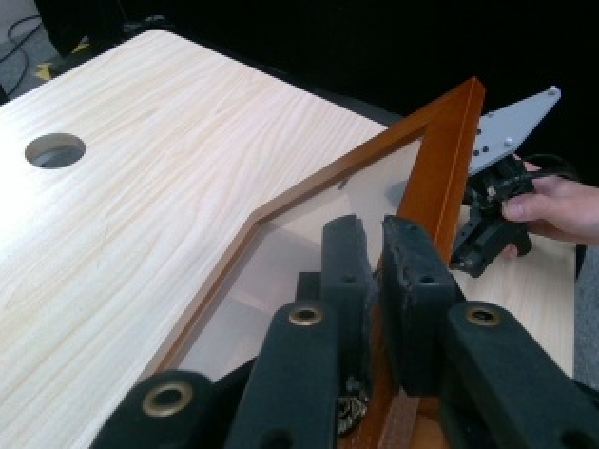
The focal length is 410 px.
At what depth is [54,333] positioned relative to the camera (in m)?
0.304

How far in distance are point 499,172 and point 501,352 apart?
290 mm

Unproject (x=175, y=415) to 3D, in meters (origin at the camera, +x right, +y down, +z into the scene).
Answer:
(-0.016, 0.025, 0.056)

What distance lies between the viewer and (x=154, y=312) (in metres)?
0.324

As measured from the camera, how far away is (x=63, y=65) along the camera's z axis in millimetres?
1584

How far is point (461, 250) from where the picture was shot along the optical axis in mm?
342

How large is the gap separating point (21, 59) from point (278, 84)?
1.568 m

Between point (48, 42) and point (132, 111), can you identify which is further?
point (48, 42)

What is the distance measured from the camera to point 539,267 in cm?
42.0

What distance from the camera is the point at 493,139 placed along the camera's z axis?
31.0cm

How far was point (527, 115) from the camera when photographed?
0.989 feet

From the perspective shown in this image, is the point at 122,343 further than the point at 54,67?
No

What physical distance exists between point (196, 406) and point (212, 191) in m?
0.366

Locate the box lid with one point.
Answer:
[442, 158]

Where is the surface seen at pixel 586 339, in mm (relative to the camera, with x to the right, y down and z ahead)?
(941, 378, 1275)

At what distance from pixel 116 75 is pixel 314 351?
1.708 feet

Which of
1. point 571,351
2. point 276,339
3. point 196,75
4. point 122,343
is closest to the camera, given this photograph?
point 276,339

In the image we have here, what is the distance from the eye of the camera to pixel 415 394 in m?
0.081
